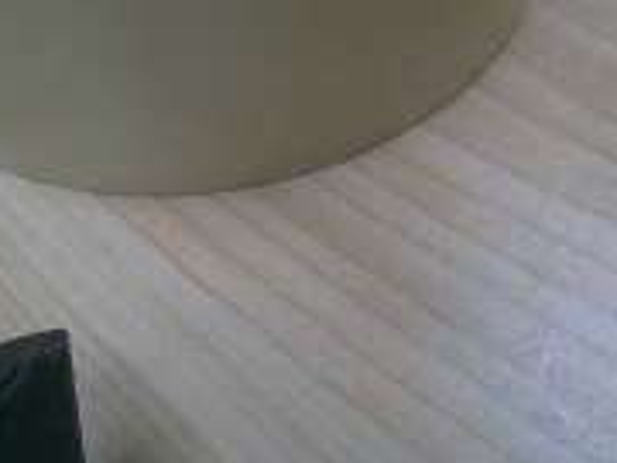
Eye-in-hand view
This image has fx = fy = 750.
<question>Camera distance of pixel 378,248 in centimetres? Answer in a sentence.</question>
<answer>It's about 11.3 cm away.</answer>
<question>Does pixel 152,114 sit beyond the 20 cm mark from the camera? Write 1 for yes and 0 for no.</question>
<answer>0</answer>
<question>What depth would a depth sensor at the camera report for pixel 341,29 in centimetres? Answer in a sentence.</question>
<answer>I'd say 9.8 cm.</answer>
<question>How far is pixel 378,248 located from pixel 423,252 in centimetres? Tell me briefly.</question>
<answer>About 0.7 cm.</answer>
<question>Please report the distance between the lens and pixel 344,317. Use centimetres. Tell me briefly.</question>
<answer>10.7 cm, roughly.</answer>
<question>please estimate depth for pixel 423,252
Use centimetres. Tell me briefly.</question>
<answer>Close to 11.2 cm.</answer>
<question>Give me the range from the camera to pixel 491,358. Use centimetres. Answer in a sentence.</question>
<answer>I'd say 10.2 cm.</answer>
<question>Tell me the distance between the camera and pixel 15,32. Use centimetres. Answer in a sentence.</question>
<answer>The camera is 9.1 cm from pixel 15,32.</answer>
